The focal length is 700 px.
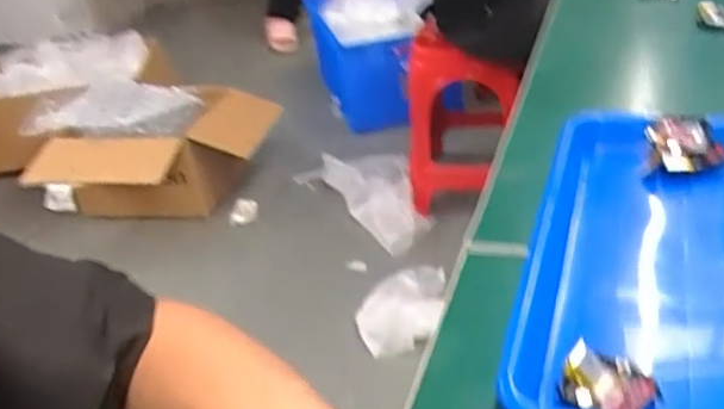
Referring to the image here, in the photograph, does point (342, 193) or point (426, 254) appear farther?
point (342, 193)

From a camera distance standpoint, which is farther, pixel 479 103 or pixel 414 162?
pixel 479 103

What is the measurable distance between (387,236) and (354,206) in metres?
0.171

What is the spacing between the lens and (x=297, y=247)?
72.34 inches

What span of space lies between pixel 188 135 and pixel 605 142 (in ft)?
4.686

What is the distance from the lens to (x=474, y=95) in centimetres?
225.9

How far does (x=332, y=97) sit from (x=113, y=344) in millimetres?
2006

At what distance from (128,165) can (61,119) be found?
10.68 inches

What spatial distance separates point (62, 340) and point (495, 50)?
134.8cm

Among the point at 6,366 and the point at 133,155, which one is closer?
the point at 6,366

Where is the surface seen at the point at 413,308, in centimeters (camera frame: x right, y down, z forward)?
(11.4, 21.9, 147.7)

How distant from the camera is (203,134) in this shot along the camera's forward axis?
5.997 feet

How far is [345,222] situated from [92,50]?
0.957 metres

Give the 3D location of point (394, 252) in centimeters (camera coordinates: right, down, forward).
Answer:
(8.6, 11.7, 172.7)

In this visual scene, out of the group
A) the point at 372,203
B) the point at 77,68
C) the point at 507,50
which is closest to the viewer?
the point at 507,50

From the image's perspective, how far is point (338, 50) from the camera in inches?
86.87

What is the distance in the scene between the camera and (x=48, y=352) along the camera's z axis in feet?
0.969

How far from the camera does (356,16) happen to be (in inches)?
91.60

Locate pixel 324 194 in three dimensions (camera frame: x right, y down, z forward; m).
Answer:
(-0.092, -0.025, 1.965)

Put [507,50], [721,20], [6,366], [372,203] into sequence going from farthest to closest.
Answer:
[372,203] > [507,50] > [721,20] > [6,366]

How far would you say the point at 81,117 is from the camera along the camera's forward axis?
1.976 m

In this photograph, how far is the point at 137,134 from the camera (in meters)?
1.860

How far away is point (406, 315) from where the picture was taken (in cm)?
148.6
